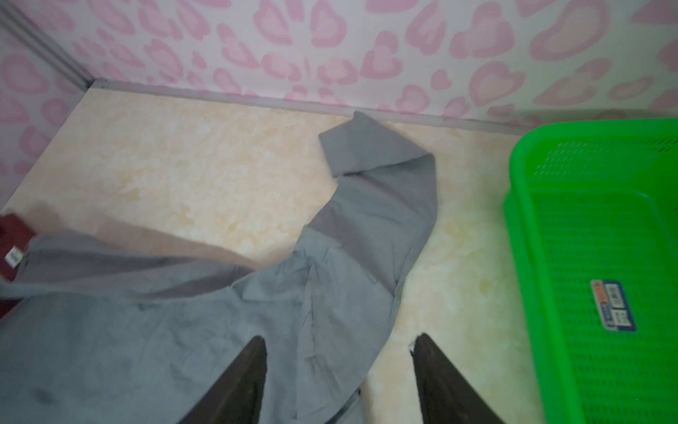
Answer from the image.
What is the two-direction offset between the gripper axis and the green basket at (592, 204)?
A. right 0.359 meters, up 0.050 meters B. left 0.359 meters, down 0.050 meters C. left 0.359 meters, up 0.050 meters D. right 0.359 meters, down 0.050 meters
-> D. right 0.359 meters, down 0.050 meters
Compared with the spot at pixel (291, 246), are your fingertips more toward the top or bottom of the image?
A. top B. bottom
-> B. bottom
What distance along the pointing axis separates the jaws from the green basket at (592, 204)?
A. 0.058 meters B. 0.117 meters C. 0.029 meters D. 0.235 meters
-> D. 0.235 meters
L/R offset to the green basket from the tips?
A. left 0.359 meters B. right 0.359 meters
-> B. right 0.359 meters
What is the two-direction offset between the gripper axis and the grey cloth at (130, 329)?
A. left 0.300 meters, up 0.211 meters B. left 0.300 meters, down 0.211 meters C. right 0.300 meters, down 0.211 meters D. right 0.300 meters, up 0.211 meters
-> B. left 0.300 meters, down 0.211 meters
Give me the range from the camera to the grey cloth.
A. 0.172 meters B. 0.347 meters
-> B. 0.347 meters
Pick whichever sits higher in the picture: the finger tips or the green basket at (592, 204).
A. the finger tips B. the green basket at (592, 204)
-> B. the green basket at (592, 204)
